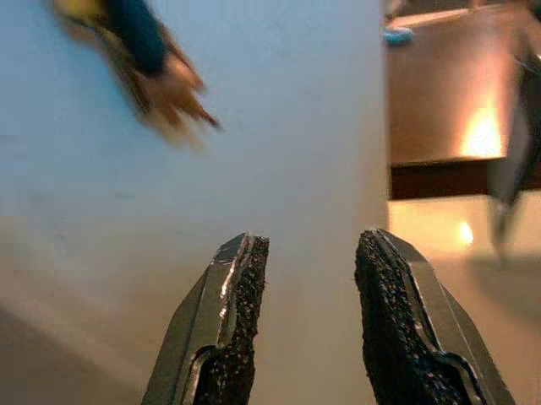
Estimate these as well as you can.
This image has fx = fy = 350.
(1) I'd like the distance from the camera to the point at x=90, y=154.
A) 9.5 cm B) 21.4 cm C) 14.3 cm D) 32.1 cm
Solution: A
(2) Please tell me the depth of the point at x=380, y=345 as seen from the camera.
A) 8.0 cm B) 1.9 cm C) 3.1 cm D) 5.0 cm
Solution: A
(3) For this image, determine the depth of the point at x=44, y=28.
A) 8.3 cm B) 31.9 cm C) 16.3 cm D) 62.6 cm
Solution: A
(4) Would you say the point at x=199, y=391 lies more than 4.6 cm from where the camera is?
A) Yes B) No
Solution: A
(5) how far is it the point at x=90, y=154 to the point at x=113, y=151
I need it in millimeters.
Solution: 7 mm
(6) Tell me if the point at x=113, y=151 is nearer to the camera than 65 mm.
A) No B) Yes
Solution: A
